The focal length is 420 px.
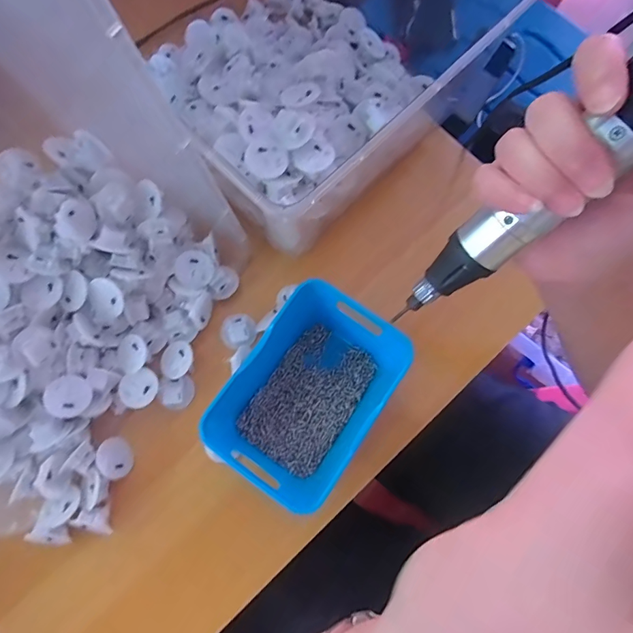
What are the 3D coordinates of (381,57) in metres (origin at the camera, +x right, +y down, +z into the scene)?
(0.068, -0.273, 0.447)

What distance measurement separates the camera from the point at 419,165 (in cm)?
50.2

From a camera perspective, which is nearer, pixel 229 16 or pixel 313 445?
pixel 313 445

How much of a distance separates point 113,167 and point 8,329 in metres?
0.15

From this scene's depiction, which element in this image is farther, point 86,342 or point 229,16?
point 229,16

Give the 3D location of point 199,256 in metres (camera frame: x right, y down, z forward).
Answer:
(-0.103, -0.053, 0.374)

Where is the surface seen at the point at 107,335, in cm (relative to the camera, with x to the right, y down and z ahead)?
(-18.0, 1.7, 36.6)

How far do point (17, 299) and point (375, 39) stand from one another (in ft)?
1.39

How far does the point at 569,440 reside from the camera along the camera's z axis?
443 mm

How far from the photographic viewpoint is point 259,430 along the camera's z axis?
0.36 meters

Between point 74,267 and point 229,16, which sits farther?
point 229,16

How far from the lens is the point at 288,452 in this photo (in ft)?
1.16

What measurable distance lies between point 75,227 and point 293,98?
20.3 cm

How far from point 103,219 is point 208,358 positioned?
0.15m

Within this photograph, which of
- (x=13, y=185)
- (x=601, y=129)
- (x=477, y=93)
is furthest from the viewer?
(x=477, y=93)

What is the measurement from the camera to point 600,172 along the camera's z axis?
0.17m

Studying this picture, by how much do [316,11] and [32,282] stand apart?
16.70 inches

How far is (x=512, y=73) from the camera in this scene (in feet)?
2.01

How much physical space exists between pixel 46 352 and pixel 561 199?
1.181 ft

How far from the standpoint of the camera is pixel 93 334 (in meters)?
0.36

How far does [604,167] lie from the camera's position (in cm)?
17.3

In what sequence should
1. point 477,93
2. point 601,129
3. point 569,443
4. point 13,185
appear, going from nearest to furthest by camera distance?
point 601,129, point 13,185, point 569,443, point 477,93

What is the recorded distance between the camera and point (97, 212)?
34.4cm
